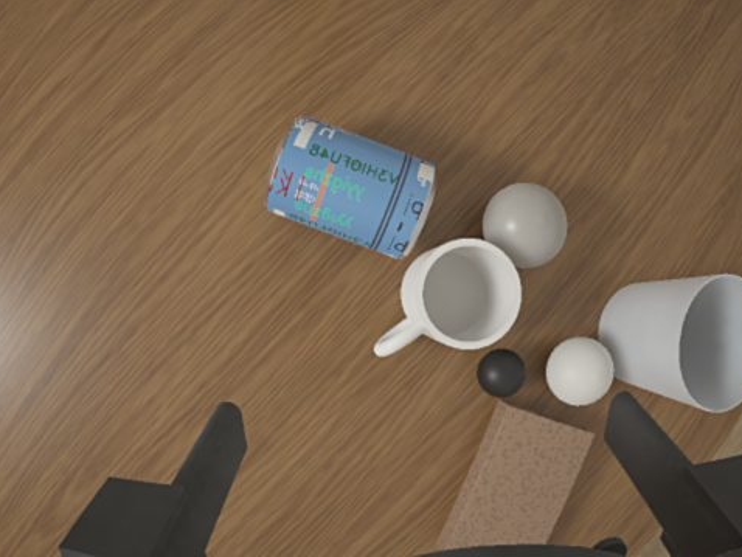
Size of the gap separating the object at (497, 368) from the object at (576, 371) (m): 0.020
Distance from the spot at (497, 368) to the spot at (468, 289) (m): 0.071
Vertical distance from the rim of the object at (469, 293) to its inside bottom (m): 0.062
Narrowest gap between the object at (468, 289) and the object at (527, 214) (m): 0.005
